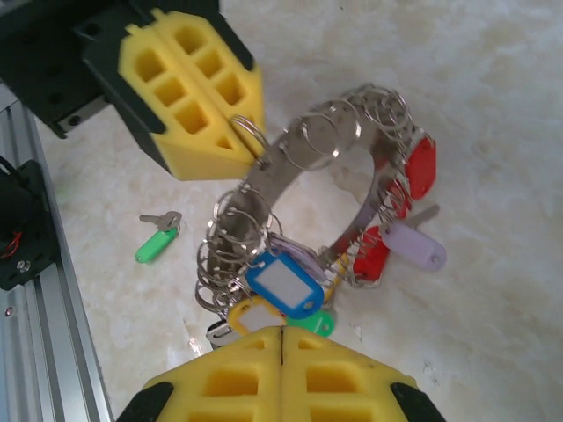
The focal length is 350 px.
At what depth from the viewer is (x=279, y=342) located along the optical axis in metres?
0.080

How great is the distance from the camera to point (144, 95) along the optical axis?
12.1cm

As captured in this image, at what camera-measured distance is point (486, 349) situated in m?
0.219

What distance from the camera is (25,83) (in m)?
0.127

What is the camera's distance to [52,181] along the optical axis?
1.508ft

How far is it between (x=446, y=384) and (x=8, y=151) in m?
0.655

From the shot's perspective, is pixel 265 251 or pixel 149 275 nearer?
pixel 265 251

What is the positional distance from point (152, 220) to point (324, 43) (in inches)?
11.59

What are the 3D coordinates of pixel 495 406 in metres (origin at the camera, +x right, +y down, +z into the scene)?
(0.127, 0.114, 0.204)

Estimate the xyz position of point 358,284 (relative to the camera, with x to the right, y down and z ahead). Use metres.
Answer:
(0.059, 0.053, 0.264)

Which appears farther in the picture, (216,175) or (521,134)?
(521,134)

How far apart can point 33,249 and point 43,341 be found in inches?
4.36

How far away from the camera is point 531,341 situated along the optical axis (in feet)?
0.702

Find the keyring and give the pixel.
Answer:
(264,175)

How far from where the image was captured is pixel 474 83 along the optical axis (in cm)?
32.5

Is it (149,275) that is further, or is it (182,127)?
(149,275)

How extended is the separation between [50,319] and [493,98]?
0.474 m

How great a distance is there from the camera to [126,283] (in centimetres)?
33.4
